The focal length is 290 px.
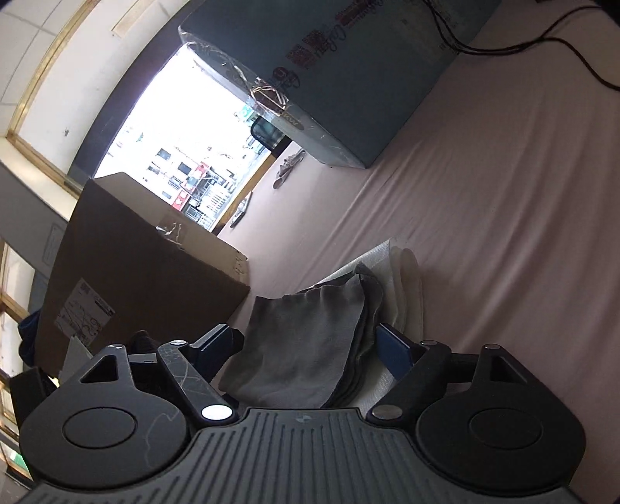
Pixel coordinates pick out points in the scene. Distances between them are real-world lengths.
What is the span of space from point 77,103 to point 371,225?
11.646 feet

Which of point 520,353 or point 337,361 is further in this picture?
point 337,361

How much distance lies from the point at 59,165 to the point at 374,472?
4.009 m

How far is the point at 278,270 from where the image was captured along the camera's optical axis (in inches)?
14.74

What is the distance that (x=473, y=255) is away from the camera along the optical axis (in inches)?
5.65

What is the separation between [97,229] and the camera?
329 mm

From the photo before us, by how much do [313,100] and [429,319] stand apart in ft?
0.842

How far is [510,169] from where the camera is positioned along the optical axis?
0.146m

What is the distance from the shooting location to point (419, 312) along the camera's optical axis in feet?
0.496

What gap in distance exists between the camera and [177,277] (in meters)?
0.380

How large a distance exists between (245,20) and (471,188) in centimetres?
28.9

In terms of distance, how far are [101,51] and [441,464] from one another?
137.91 inches

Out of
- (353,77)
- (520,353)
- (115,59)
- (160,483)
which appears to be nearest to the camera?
(160,483)

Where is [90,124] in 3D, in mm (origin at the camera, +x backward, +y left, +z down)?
(-2618, 2648, -1695)

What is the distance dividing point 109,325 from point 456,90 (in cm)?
57.9

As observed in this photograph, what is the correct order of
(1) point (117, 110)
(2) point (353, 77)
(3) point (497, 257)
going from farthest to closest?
(1) point (117, 110) > (2) point (353, 77) > (3) point (497, 257)

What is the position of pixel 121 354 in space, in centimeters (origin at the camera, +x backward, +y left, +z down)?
(-7.5, 5.7, 3.0)

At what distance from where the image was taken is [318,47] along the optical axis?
26.4 cm

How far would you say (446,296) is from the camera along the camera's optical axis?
0.146m

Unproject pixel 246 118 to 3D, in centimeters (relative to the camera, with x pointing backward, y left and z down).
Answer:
(-325.1, 67.5, -175.2)

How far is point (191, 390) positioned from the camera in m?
0.064

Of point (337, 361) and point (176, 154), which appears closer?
point (337, 361)

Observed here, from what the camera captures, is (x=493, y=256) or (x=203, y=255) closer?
(x=493, y=256)
